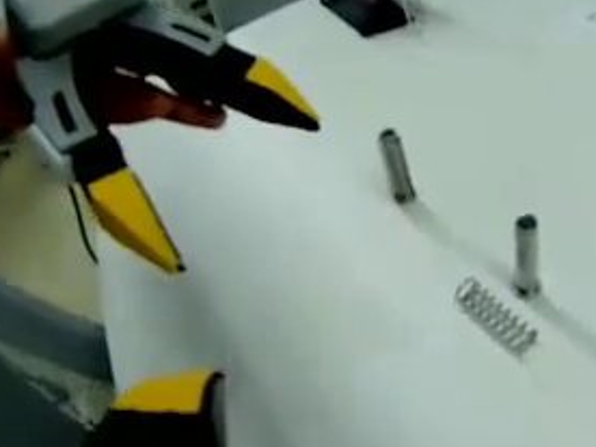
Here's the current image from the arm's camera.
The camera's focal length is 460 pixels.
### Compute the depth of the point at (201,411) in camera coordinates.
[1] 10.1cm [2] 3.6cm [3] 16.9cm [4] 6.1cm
1

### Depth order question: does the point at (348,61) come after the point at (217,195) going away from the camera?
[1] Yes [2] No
1

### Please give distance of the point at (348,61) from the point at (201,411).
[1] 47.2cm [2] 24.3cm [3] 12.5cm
1

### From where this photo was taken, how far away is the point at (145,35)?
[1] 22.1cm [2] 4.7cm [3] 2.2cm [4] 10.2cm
1

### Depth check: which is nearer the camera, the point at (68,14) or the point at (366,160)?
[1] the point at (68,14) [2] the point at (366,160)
1

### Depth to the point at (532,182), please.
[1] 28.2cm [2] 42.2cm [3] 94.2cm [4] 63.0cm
1

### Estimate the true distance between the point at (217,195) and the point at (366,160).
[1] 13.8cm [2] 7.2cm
1

